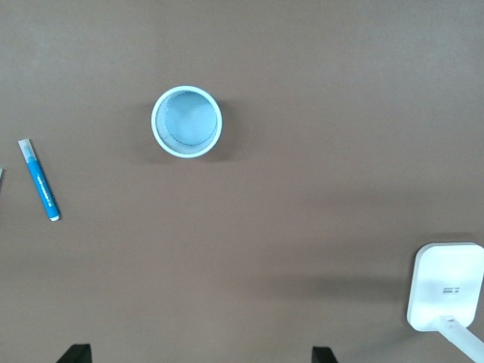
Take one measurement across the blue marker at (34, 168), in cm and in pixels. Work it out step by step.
Real span ≈ 13.3 cm
Edges: (23, 140), (56, 220)
Apparent span = √((56 - 23)² + (220 - 140)²) = 87 px
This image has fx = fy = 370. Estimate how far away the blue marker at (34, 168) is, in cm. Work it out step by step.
Distance from the camera = focal length × real span / apparent span = 370 × 13.3 / 87 = 56.6 cm
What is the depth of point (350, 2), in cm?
52.7
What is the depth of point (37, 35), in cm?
52.7
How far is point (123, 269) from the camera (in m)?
0.641
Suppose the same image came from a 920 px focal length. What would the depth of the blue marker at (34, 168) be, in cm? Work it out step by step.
Distance from the camera = focal length × real span / apparent span = 920 × 13.3 / 87 = 140.6 cm
